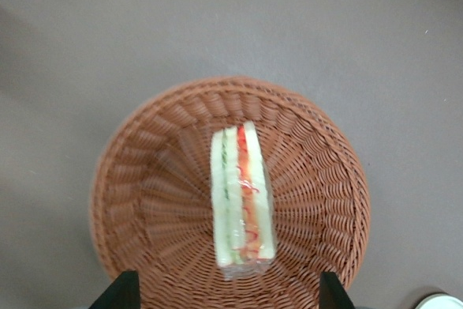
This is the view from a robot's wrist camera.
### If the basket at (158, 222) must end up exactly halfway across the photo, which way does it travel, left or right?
right

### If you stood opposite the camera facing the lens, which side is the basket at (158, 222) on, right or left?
right

